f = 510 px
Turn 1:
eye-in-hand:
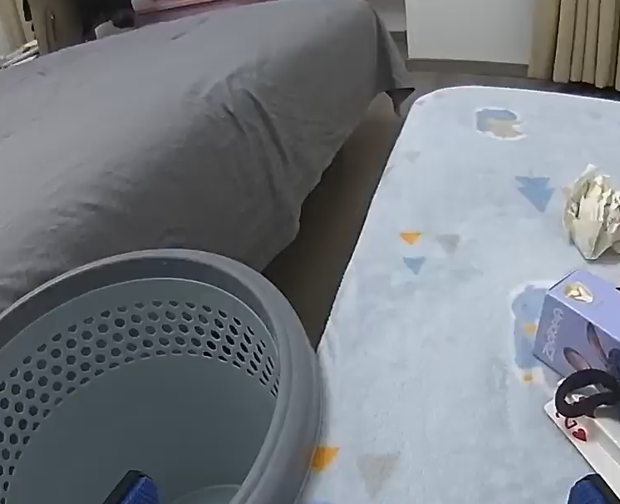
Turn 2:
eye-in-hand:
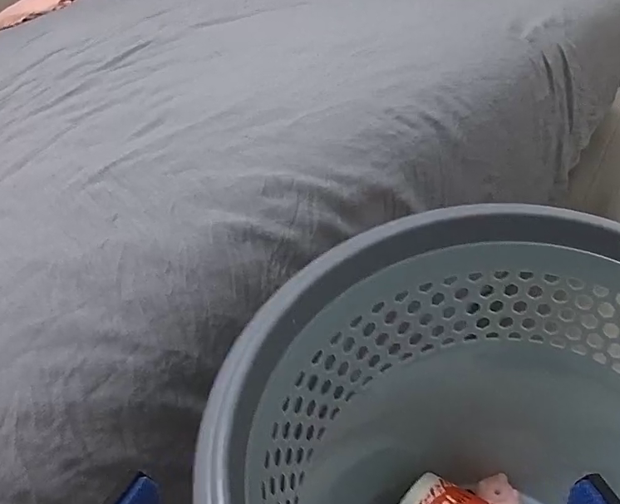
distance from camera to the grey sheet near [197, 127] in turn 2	35 cm
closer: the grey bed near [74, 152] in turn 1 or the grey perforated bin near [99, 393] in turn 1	the grey perforated bin
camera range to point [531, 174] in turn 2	55 cm
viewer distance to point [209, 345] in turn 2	25 cm
